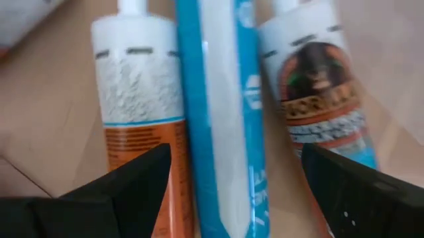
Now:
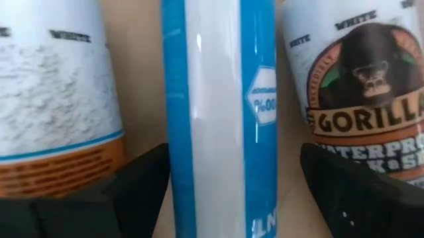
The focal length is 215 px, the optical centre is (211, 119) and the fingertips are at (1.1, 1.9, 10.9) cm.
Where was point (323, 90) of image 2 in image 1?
[289, 87]
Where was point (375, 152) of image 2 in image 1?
[325, 126]
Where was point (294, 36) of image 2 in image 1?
[266, 51]
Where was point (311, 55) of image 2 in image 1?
[279, 63]
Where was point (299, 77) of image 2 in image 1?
[272, 79]
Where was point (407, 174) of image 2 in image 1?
[346, 138]
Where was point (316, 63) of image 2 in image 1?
[282, 68]
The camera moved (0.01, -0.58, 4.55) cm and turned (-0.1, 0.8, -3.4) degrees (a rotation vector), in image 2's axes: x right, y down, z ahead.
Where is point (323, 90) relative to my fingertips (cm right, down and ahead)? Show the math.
Same point in image 1: (289, 87)
Lens distortion: small
Without the rotation = (289, 87) rotated by (0.1, -0.8, 3.4) degrees = (287, 91)
Shift in x = 287 − 323 = -36 px
Pixels from centre = 287 − 211 = 76 px
Depth = (focal length × move right − pixels from centre × move ahead) ÷ shift = (215 × 0.01 − 76 × 4.55) ÷ (-36) = (2.15 − 345.8) ÷ (-36) = -343.65 ÷ (-36) = 9.5 cm
Right of the camera = (x − centre x) × depth ÷ focal length = (323 − 211) × 9.5 ÷ 215 = 4.9 cm
Down from the camera = (y − centre y) × depth ÷ focal length = (90 − 119) × 9.5 ÷ 215 = -1.3 cm
From the fingertips = (right, down, depth) − fingertips = (4.9, -1.3, 9.5) − (1.1, 1.9, 10.9) = (3.8, -3.2, -1.4) cm
Between the fingers? no
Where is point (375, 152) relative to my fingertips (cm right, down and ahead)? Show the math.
Same point in image 1: (325, 126)
Lens distortion: small
Without the rotation = (325, 126) rotated by (0.1, -0.8, 3.4) degrees = (321, 132)
Shift in x = 321 − 375 = -54 px
Pixels from centre = 321 − 211 = 110 px
Depth = (focal length × move right − pixels from centre × move ahead) ÷ shift = (215 × 0.01 − 110 × 4.55) ÷ (-54) = (2.15 − 500.5) ÷ (-54) = -498.35 ÷ (-54) = 9.2 cm
Right of the camera = (x − centre x) × depth ÷ focal length = (375 − 211) × 9.2 ÷ 215 = 7.0 cm
Down from the camera = (y − centre y) × depth ÷ focal length = (152 − 119) × 9.2 ÷ 215 = 1.4 cm
From the fingertips = (right, down, depth) − fingertips = (7.0, 1.4, 9.2) − (1.1, 1.9, 10.9) = (5.9, -0.5, -1.7) cm
Between the fingers? no
